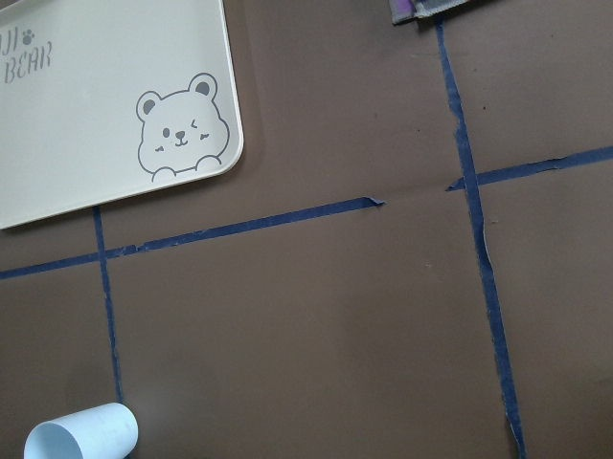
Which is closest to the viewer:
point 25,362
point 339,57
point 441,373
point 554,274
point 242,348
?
point 554,274

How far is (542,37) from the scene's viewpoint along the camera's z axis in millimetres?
354

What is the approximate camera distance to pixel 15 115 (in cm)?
54.8

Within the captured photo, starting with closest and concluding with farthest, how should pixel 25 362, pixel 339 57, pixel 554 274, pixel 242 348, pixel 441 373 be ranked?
1. pixel 554 274
2. pixel 441 373
3. pixel 339 57
4. pixel 242 348
5. pixel 25 362

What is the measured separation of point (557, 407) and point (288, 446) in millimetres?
236

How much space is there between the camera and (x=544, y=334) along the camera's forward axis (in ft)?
1.15

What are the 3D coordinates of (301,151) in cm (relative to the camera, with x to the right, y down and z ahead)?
(-0.6, -7.3, 42.1)

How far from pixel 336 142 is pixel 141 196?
0.23 metres

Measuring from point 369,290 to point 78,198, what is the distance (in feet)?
1.15

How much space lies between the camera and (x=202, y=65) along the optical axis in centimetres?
45.8

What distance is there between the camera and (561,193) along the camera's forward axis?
0.35 metres

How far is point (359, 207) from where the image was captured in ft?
1.32

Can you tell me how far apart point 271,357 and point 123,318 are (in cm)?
18.0

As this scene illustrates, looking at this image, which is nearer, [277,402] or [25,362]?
[277,402]

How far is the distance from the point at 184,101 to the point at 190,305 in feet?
0.70

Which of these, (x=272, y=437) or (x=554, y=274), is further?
(x=272, y=437)

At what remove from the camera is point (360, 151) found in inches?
15.83

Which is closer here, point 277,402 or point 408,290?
point 408,290

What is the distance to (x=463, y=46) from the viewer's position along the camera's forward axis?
1.228ft

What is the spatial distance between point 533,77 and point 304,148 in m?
0.20

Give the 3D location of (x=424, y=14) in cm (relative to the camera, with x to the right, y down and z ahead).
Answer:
(9.9, -18.0, 37.4)

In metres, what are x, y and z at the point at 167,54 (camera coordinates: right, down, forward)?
(-0.150, -0.186, 0.474)

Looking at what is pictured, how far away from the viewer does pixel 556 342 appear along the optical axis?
1.139 feet
